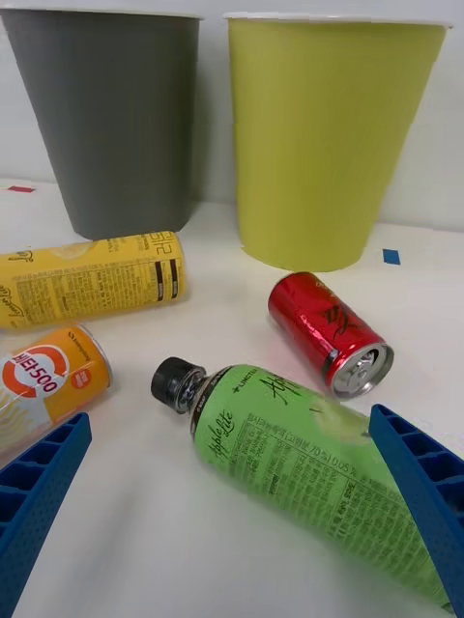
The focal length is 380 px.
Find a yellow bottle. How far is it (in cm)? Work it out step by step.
Location: (91, 278)
Edge pixels: (85, 243), (95, 317)
Span in the image = √((95 − 85)² + (317 − 243)²) = 75 px
Physical span ≈ 6.6 cm
Distance = focal length × physical span / span in the image = 380 × 6.6 / 75 = 33.4 cm
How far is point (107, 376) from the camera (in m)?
0.26
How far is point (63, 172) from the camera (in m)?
0.43
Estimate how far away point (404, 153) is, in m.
0.48
